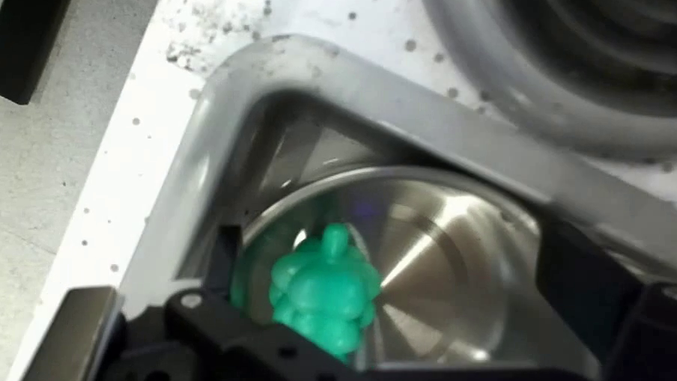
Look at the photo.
depth at the green toy: 15.9 centimetres.
pixel of the metal pot: <441, 271>
depth reading for the surface at <107, 218>: 17.8 centimetres.
the surface at <263, 242> to the surface at <518, 122> straight line: 8.4 centimetres.
